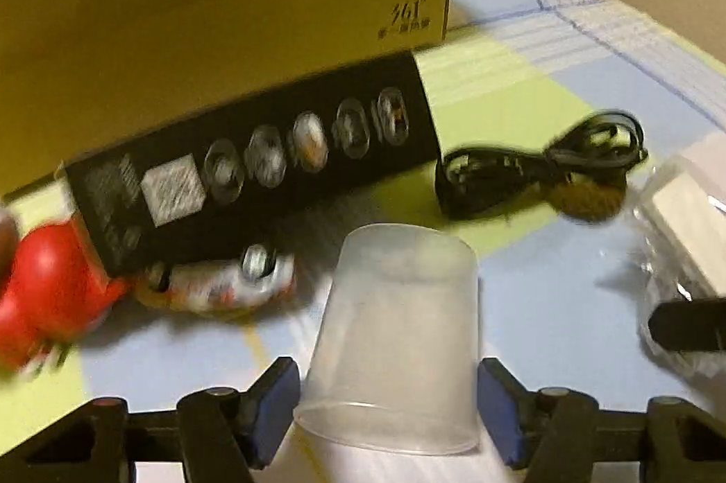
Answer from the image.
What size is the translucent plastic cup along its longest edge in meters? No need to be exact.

around 0.07 m

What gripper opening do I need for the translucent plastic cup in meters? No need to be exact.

It measures about 0.05 m.

